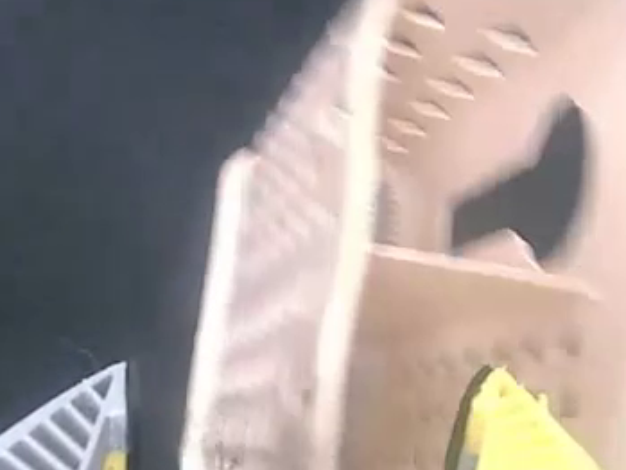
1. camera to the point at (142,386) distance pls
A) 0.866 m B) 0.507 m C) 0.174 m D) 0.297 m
D
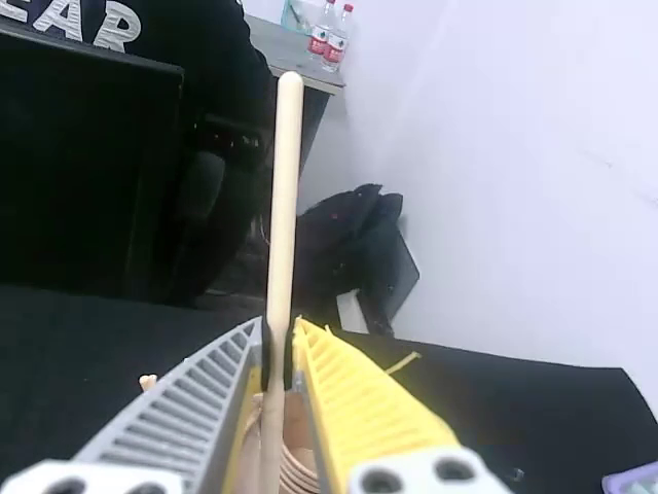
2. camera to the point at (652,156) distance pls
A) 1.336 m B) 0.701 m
B
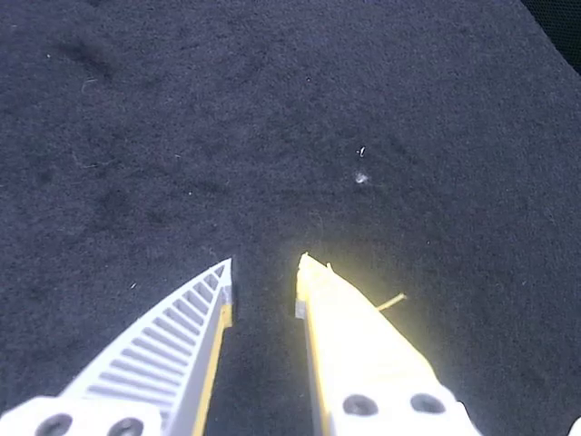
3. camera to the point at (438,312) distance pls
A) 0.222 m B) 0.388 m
A
